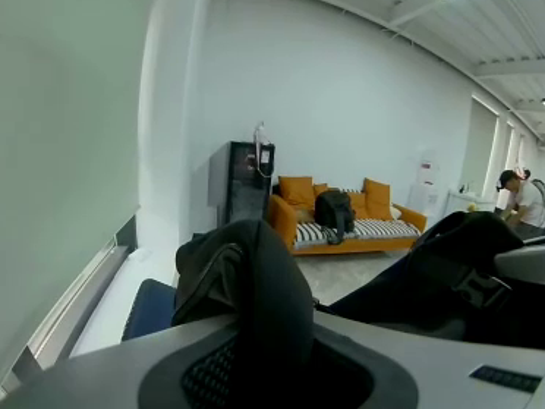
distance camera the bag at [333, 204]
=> about 183cm
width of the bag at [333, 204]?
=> about 33cm
